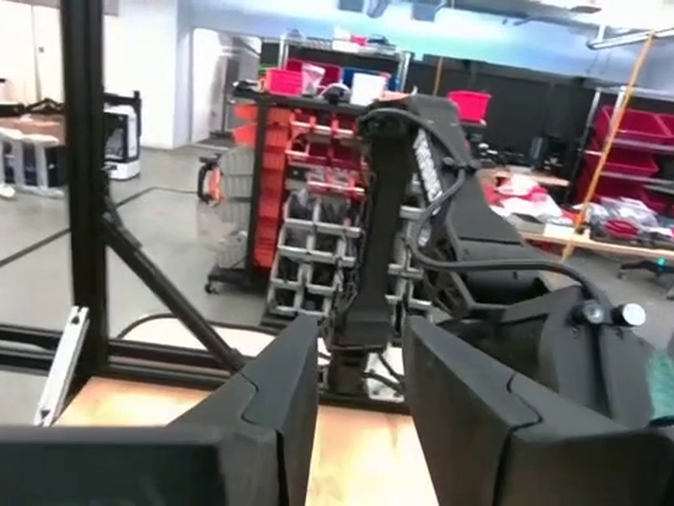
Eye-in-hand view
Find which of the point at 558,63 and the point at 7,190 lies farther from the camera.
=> point at 558,63
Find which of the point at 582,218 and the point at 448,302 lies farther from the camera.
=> point at 582,218
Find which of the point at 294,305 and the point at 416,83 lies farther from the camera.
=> point at 416,83
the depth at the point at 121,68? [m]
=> 5.08
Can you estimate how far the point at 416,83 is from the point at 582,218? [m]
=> 2.80
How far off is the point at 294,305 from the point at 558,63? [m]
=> 4.02
